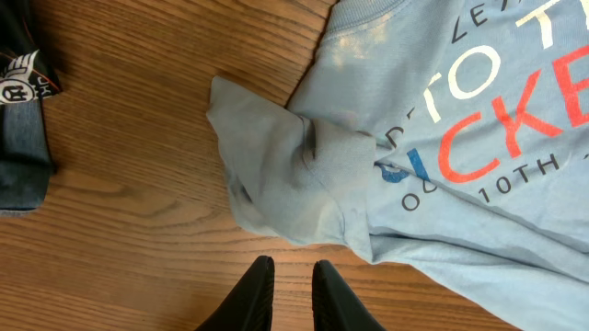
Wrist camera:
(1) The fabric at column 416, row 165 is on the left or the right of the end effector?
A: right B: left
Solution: A
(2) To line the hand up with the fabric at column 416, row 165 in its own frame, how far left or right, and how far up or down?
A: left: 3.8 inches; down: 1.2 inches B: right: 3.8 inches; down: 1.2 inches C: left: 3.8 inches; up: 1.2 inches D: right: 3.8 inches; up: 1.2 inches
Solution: B
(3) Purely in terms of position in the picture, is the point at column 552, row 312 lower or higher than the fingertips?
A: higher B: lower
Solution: B
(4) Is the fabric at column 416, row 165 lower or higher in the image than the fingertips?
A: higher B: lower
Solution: A
